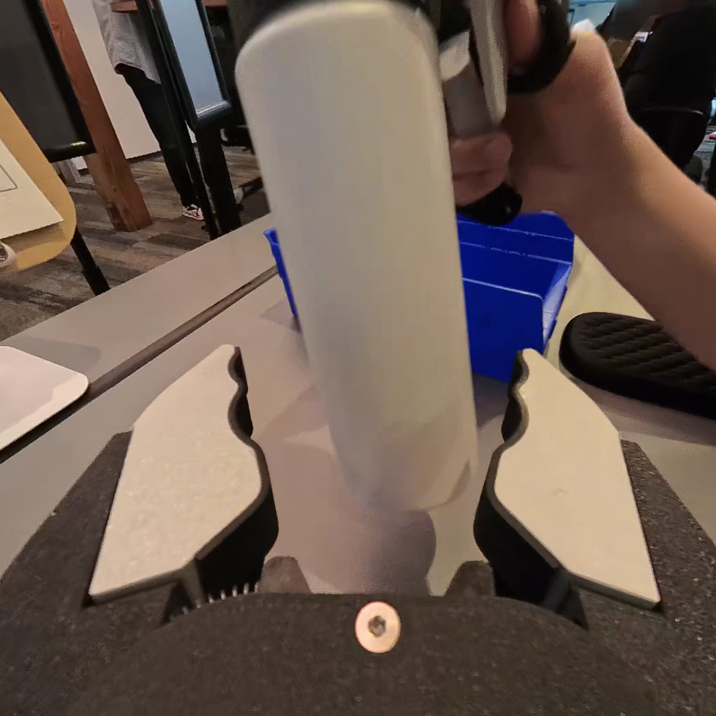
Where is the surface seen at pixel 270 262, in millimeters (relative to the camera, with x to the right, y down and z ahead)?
(-131, -146, 588)

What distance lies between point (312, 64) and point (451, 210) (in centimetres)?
6.2

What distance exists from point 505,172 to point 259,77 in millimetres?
134

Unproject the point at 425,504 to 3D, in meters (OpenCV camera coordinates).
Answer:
(0.031, 0.066, 0.163)

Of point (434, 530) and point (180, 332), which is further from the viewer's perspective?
point (180, 332)

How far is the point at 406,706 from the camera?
4.1 cm

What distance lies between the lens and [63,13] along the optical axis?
2.175 meters

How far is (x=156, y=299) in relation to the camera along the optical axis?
19.92 inches

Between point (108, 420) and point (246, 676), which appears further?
point (108, 420)

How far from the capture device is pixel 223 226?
265.6 centimetres

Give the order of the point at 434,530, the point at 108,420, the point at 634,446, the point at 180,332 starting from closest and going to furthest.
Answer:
the point at 634,446
the point at 434,530
the point at 108,420
the point at 180,332

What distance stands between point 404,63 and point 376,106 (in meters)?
0.015

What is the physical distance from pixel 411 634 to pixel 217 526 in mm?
37

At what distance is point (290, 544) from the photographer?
241 mm

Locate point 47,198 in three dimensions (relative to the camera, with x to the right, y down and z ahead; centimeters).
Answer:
(-23.8, -12.4, 30.9)

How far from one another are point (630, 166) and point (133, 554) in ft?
0.858

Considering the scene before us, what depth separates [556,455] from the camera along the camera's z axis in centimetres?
7.8

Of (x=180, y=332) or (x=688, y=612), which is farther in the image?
(x=180, y=332)

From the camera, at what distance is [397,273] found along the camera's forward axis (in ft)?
0.426

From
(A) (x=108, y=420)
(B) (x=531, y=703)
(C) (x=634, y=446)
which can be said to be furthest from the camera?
(A) (x=108, y=420)

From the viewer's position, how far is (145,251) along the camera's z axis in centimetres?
251.3

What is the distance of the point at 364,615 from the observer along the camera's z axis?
0.165 ft

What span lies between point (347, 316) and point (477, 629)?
0.103m
